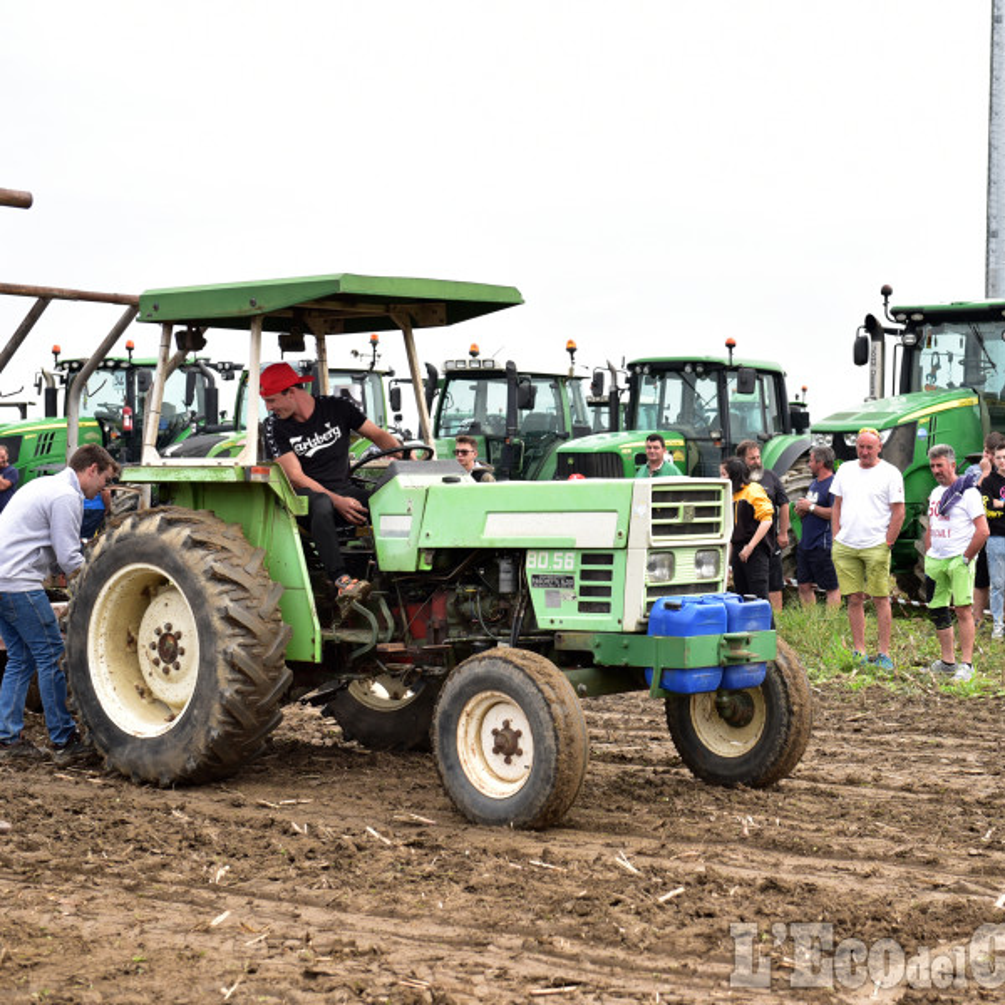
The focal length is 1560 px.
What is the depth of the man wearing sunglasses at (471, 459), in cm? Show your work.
Endpoints: (459, 435), (486, 482)
True size ≈ 40.2 cm
Apparent size = √((486 − 459)² + (482 − 435)²) = 54 px
Distance from the camera = focal length × true size / apparent size = 1560 × 40.2 / 54 = 1161.3 cm
